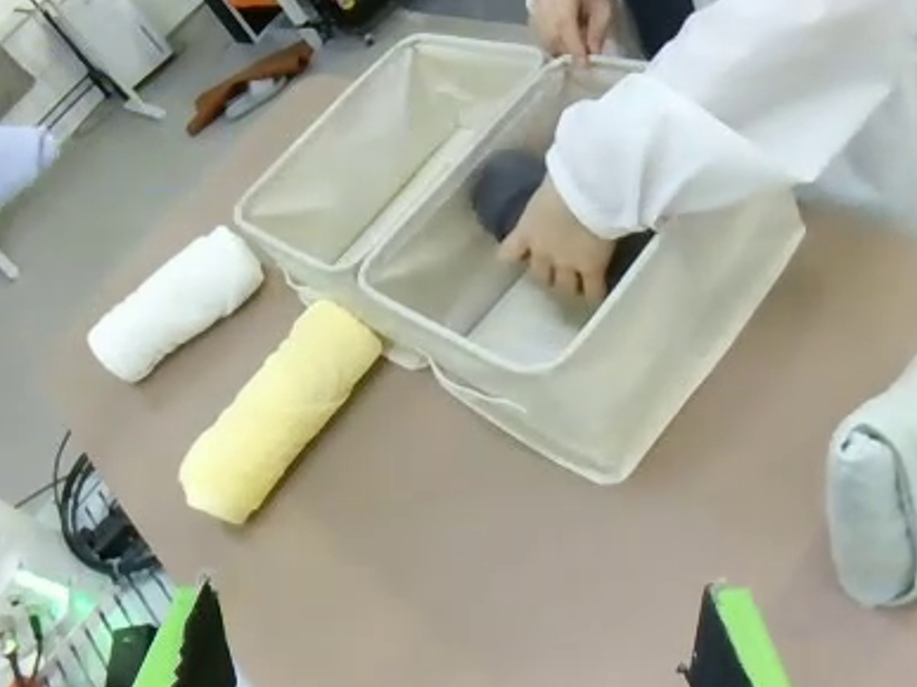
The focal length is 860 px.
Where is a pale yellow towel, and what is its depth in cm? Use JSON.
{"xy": [283, 408], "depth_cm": 73.8}
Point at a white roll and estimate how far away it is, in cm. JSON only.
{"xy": [214, 273], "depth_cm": 92.1}
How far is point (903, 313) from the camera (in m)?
0.568
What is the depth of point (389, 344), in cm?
78.5
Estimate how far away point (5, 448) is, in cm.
269.9
